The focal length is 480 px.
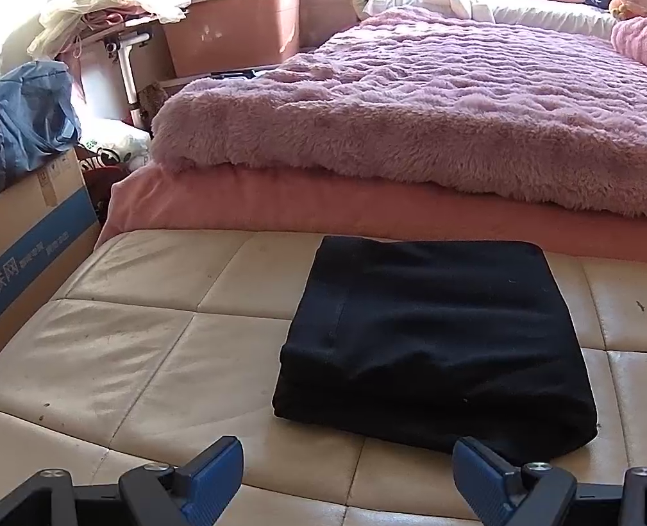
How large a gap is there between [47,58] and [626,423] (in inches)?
64.72

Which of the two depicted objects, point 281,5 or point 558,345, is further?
point 281,5

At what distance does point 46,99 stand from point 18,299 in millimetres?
556

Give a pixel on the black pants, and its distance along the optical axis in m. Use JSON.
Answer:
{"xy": [434, 345], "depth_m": 0.343}

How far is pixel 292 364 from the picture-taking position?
0.341 metres

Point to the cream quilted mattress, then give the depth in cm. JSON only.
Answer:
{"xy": [121, 351], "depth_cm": 42.6}

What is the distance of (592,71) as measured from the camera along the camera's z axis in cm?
111.7

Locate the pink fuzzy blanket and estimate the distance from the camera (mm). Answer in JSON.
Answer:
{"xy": [472, 113], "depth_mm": 563}

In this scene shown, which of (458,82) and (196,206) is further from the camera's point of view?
(458,82)

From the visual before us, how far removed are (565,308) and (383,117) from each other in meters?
0.330

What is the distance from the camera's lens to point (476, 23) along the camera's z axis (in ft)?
5.831

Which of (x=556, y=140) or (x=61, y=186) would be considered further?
(x=61, y=186)

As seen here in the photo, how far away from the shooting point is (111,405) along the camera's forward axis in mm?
367

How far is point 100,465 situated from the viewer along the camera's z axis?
1.032 ft

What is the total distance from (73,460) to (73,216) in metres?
1.112

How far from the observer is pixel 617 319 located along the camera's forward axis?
389 mm

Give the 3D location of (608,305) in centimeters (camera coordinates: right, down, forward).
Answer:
(27.9, 3.3, 40.7)

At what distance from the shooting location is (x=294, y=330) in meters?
0.367

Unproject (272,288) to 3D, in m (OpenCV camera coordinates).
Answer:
(-0.051, 0.025, 0.483)

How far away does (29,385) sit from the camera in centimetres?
39.8
